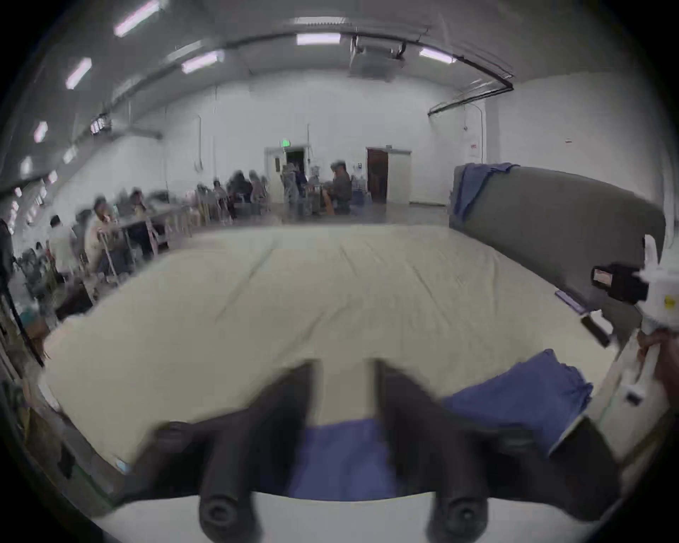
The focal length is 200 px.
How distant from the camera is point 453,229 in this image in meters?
1.361

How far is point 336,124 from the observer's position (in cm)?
572.0

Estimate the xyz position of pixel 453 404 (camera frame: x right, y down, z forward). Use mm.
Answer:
(188, 220, 253)

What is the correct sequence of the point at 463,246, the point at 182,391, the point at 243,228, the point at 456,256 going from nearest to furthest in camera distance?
the point at 182,391, the point at 456,256, the point at 463,246, the point at 243,228

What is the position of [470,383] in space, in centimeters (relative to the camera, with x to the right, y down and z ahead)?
(24.1, 20.5, 28.5)

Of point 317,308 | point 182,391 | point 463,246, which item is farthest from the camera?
point 463,246

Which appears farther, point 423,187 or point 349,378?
point 423,187

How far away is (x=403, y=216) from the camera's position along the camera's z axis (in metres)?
4.870

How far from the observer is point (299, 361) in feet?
1.155

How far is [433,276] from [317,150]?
6915 millimetres

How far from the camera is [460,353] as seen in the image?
0.355 meters

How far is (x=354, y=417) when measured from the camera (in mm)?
250

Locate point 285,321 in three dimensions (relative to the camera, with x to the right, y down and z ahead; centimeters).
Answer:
(-13.0, 11.8, 45.8)

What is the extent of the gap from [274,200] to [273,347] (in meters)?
7.155

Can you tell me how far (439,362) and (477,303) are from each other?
0.941ft

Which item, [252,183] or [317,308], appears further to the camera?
[252,183]

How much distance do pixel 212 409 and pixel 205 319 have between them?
27.1 centimetres

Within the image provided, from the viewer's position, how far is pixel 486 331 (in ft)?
1.321

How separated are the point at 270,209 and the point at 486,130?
806.1cm

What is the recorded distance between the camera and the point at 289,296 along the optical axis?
1.826ft

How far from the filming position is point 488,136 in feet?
15.942

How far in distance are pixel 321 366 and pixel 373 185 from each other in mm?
7339

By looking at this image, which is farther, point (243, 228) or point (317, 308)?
point (243, 228)
